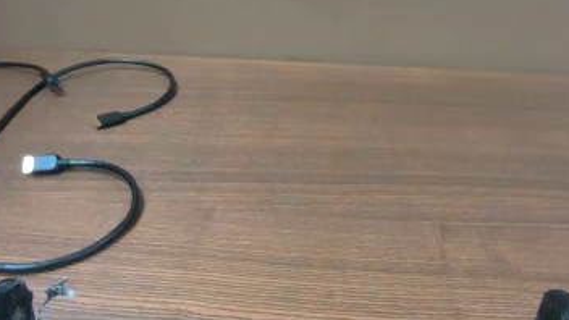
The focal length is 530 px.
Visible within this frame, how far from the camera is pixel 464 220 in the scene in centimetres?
38.3

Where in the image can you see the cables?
(133, 206)

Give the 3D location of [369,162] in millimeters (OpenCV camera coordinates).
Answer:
(72, 2, 443)

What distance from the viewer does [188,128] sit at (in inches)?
19.07

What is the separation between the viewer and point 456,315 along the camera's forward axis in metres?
0.31

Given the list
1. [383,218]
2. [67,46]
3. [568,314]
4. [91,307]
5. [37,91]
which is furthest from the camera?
[67,46]

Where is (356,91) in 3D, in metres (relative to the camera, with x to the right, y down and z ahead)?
(0.077, -0.073, 0.554)

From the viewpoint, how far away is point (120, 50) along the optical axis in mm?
639

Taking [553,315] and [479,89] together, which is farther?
[479,89]

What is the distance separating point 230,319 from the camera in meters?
0.31

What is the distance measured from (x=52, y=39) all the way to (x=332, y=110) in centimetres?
36.7

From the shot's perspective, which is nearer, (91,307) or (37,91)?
(91,307)

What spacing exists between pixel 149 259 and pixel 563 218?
0.30m

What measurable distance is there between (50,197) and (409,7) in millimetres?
416

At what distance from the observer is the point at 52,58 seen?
2.022 ft

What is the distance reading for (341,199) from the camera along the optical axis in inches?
15.78

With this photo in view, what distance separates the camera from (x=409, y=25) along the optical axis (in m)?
0.59

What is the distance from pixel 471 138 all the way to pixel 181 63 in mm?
332
